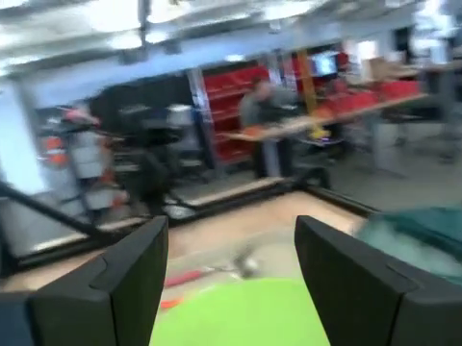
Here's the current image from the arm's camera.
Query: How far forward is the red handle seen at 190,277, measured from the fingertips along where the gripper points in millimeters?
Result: 316
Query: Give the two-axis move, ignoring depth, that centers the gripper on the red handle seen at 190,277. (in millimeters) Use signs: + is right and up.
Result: -29, -277
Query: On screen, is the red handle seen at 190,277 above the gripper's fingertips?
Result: no
